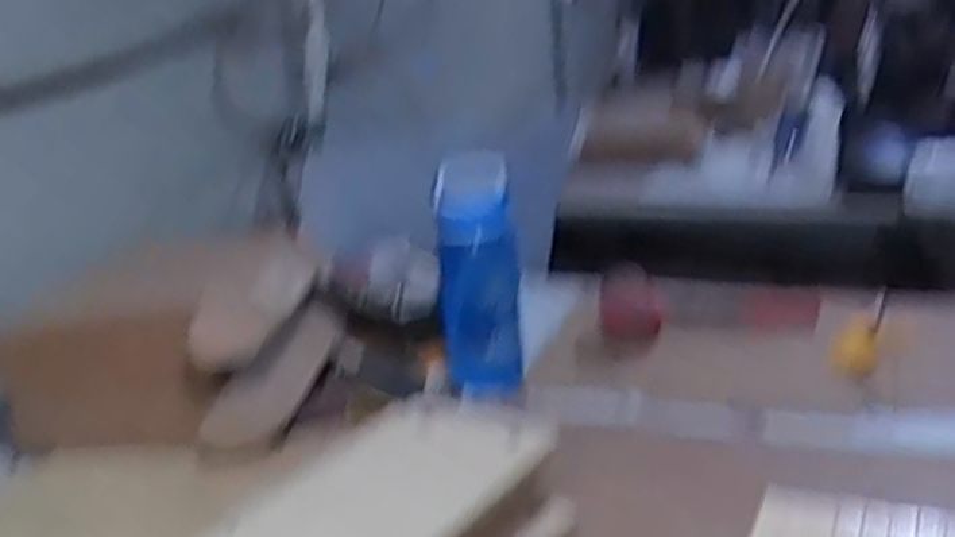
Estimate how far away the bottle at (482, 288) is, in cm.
132.0
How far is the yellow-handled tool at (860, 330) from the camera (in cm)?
132.2
